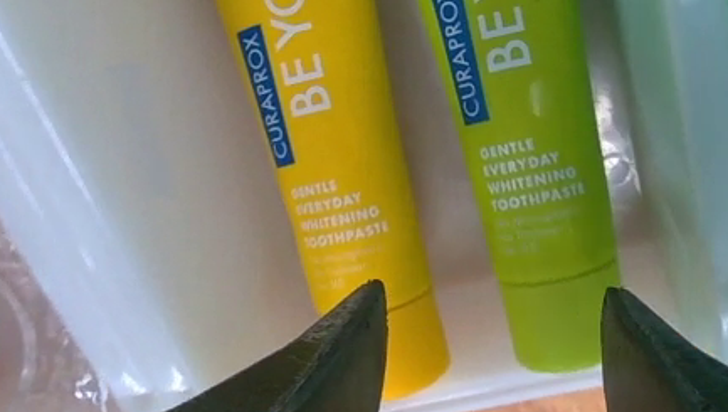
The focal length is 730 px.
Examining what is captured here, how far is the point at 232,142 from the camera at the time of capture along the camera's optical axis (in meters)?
0.178

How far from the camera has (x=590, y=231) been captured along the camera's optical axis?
0.155 metres

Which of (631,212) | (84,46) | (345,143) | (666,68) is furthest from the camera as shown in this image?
(631,212)

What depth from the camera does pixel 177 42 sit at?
0.551 ft

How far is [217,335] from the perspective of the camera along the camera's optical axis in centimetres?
15.8

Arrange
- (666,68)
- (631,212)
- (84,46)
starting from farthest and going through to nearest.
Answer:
(631,212) → (84,46) → (666,68)

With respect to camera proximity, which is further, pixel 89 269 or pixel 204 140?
pixel 204 140

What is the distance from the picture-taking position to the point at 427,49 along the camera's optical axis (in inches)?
7.47

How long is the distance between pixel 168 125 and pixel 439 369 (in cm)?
8.3

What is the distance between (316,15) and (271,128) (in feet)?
0.090

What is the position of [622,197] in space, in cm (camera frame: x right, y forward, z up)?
(7.3, 19.7, 0.2)

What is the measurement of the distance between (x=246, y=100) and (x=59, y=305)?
0.209 feet

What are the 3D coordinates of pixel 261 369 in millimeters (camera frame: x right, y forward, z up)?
(-13, 102, -22)

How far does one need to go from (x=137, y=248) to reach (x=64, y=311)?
0.067 ft

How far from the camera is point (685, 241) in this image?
139 mm

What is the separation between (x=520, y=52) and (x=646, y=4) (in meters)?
0.035

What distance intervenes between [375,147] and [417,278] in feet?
0.108

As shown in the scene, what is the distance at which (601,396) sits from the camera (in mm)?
234

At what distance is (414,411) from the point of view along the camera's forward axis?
19.6 cm

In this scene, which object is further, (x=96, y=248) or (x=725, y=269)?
(x=96, y=248)

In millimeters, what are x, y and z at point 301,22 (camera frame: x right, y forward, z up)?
(-13, 166, 40)

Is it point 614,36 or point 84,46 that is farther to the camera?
point 614,36

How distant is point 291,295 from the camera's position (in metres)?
0.186
